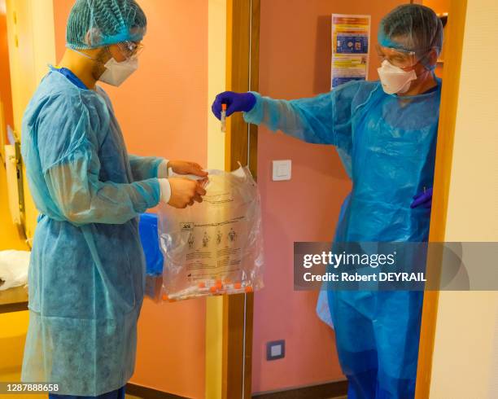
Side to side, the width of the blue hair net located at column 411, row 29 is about 0.19 m.
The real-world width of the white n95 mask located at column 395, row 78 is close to 0.11 m.
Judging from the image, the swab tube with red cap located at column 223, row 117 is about 0.09 m long.
